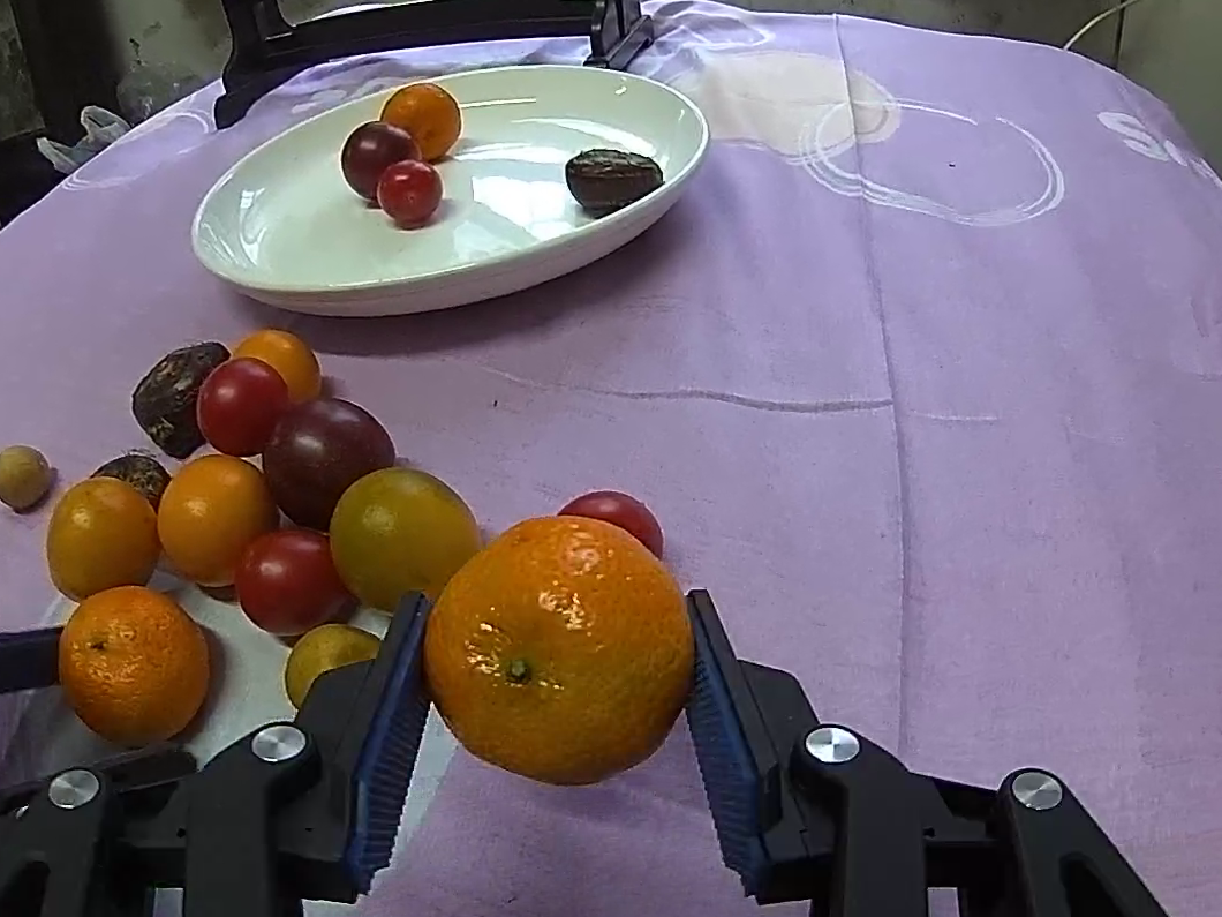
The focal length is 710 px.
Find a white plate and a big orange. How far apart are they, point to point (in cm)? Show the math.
White plate: pixel (281, 225), depth ≈ 34.6 cm
Big orange: pixel (557, 636), depth ≈ 9.5 cm
Offset in the image plane ≈ 20.0 cm
Depth offset = 34.6 - 9.5 = 25.1 cm
Straight-line distance = √(offset in the image plane² + depth offset²) = √(20.0² + 25.1²) = 32.1 cm
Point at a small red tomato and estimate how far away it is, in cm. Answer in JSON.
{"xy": [288, 584], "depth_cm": 17.0}
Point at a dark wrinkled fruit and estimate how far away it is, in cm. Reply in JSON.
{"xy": [602, 178], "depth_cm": 28.9}
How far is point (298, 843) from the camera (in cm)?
6.2
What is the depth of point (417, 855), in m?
0.138
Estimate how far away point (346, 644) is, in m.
0.157
